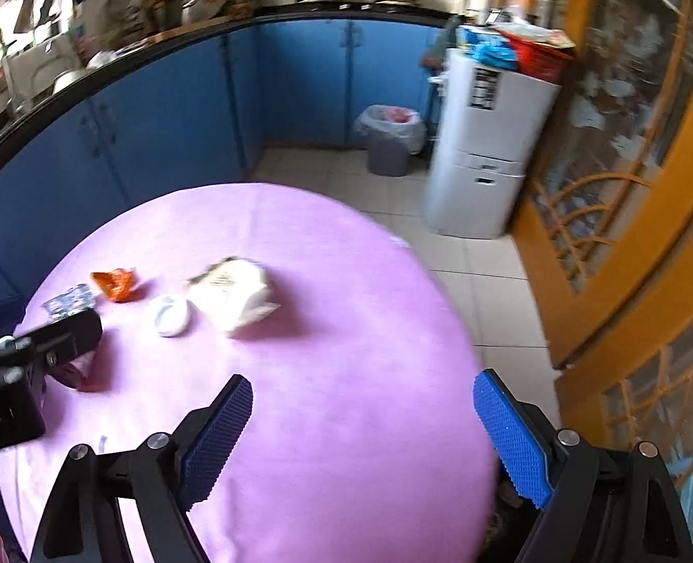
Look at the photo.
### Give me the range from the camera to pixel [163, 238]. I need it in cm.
approx. 31.5cm

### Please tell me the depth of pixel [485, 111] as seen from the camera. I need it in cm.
approx. 77.7cm

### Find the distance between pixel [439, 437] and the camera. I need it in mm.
approx. 188mm

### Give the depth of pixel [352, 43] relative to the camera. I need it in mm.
approx. 1126mm

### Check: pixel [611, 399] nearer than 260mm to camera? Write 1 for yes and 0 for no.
0

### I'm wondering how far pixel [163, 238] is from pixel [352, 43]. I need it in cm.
approx. 133.1cm

